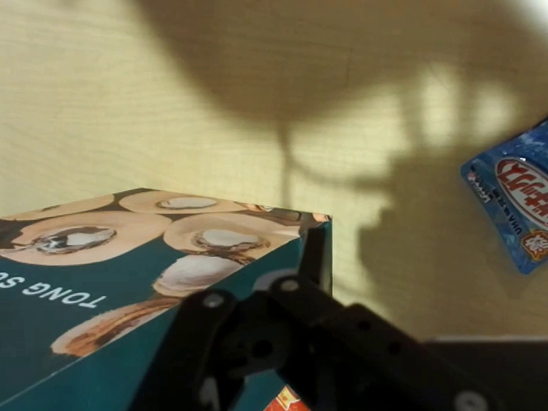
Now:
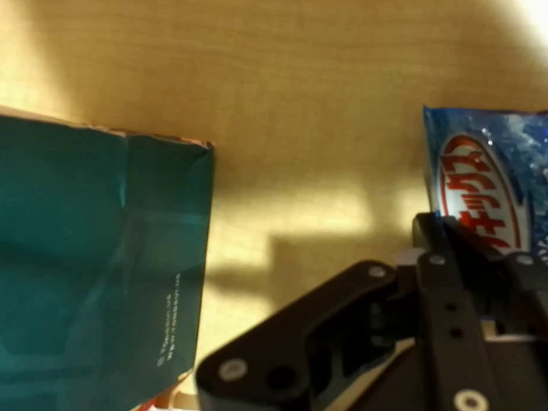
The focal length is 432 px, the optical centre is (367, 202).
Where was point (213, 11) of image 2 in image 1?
[313, 130]
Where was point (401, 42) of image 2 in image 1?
[426, 144]
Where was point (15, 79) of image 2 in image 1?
[202, 174]
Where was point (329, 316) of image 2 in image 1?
on the gripper
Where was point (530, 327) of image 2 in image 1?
on the gripper
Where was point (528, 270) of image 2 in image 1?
on the gripper
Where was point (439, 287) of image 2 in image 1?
on the gripper
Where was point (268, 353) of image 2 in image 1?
on the gripper
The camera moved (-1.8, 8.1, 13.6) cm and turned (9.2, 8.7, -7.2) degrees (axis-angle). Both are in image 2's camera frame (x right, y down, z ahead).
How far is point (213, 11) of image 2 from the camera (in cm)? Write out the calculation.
Same point in image 1: (313, 130)
Lens distortion: small
Corrected for the turn = (313, 130) rotated by (-9.2, -8.7, 7.2) degrees = (251, 188)
Shift in y = 188 - 11 = 177 px
Pixels from centre = 188 - 202 = -14 px
Depth = (focal length * move down - pixels from centre * move ahead) / shift = (432 * 8.1 - (-14) * 13.6) / 177 = (3499.2 - (-190.4)) / 177 = 3689.6 / 177 = 20.8 cm
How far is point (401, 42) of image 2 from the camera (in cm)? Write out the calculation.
Same point in image 1: (426, 144)
Lens distortion: small
Corrected for the turn = (426, 144) rotated by (-9.2, -8.7, 7.2) degrees = (362, 218)
Shift in y = 218 - 42 = 176 px
Pixels from centre = 218 - 202 = 16 px
Depth = (focal length * move down - pixels from centre * move ahead) / shift = (432 * 8.1 - 16 * 13.6) / 176 = (3499.2 - 217.6) / 176 = 3281.6 / 176 = 18.6 cm
